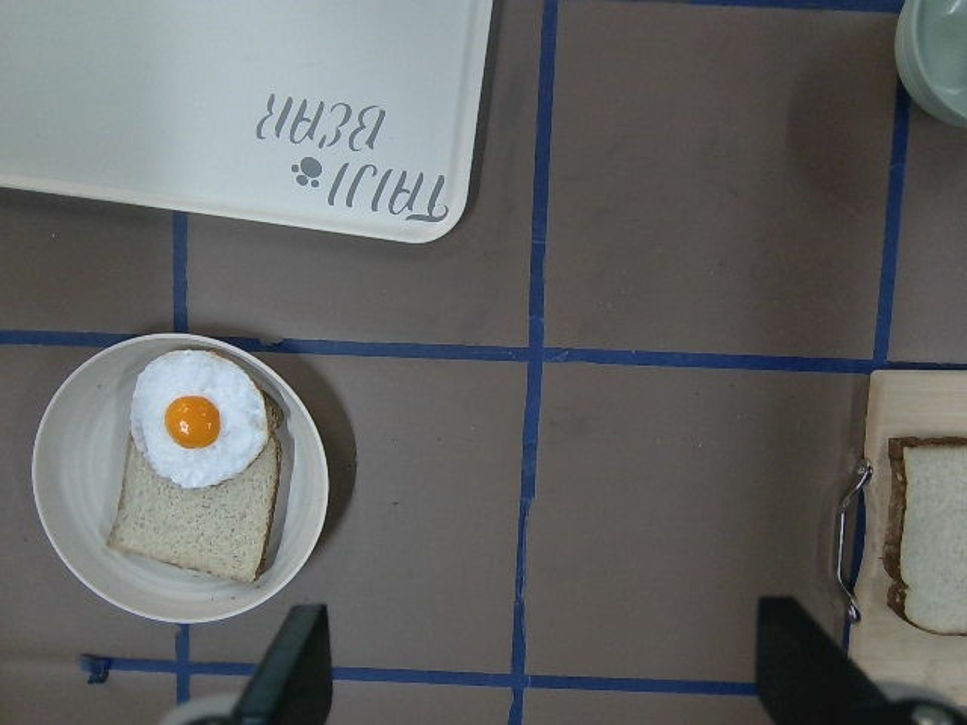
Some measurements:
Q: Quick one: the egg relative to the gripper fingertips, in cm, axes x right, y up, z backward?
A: (-19.9, 1.6, -30.1)
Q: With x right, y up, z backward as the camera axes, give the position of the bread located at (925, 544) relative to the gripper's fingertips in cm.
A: (28.1, -6.4, -30.6)
